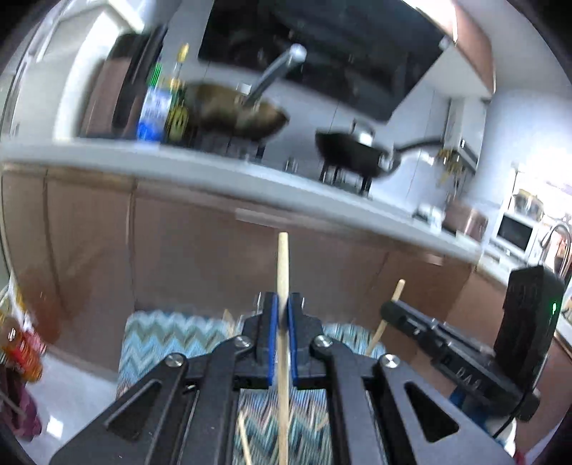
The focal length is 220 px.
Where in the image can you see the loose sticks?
[245, 437]

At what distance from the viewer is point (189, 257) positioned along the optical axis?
0.39 m

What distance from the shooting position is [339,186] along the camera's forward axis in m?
0.71

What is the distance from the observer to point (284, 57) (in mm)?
251

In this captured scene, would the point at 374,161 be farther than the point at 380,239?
Yes

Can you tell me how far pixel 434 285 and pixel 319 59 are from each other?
3.116 feet

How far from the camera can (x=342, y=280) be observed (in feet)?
1.64

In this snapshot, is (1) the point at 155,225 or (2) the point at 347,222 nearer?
(1) the point at 155,225

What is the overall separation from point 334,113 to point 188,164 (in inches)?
31.82

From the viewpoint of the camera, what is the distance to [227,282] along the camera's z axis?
1.422ft

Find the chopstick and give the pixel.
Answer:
(282, 271)

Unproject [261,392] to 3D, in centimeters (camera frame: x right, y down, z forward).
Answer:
(-3.9, 27.5, 32.8)

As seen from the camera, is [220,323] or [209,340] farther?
[220,323]

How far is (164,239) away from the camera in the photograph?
365 mm

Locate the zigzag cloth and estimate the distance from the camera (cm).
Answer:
(168,332), 38.2 cm

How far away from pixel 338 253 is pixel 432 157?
1.15 m

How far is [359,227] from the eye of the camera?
439mm

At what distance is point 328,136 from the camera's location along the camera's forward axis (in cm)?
62.0

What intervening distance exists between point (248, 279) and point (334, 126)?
0.81 m

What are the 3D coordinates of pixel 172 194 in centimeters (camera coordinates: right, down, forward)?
(-19.0, -7.9, 33.7)
